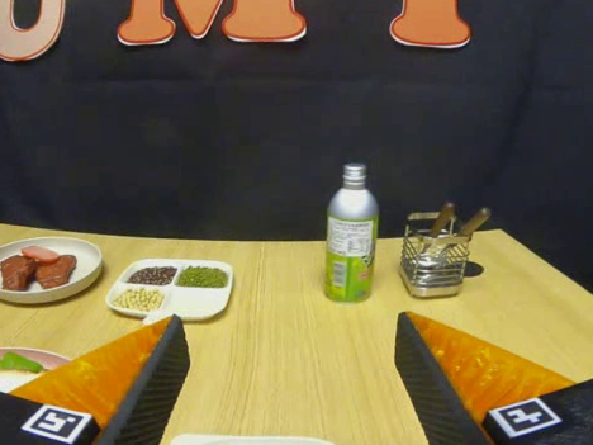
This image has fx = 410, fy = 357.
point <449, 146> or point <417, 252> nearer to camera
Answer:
point <417, 252>
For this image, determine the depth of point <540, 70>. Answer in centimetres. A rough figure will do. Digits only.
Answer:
66
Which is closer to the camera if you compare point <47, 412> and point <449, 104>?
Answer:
point <47, 412>
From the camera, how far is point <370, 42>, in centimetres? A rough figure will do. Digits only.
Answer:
67
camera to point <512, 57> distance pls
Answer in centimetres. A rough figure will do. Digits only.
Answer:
66
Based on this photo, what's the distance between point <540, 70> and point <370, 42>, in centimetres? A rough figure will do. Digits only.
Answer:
35
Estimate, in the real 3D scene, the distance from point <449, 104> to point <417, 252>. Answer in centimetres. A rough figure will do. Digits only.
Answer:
36
